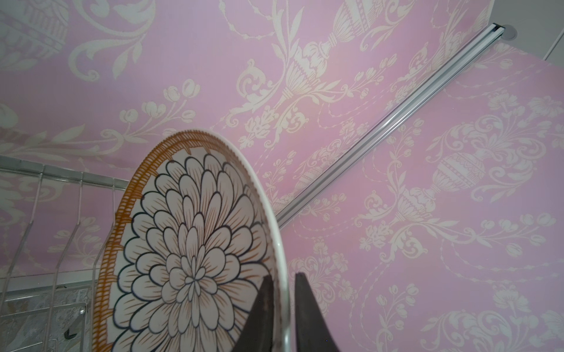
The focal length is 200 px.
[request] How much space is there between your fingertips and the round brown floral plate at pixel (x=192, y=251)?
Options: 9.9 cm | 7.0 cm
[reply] 9.9 cm
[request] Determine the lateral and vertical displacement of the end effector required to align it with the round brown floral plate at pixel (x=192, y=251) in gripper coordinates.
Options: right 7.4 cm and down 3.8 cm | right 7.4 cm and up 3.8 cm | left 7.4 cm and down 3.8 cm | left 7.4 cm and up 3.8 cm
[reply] left 7.4 cm and down 3.8 cm
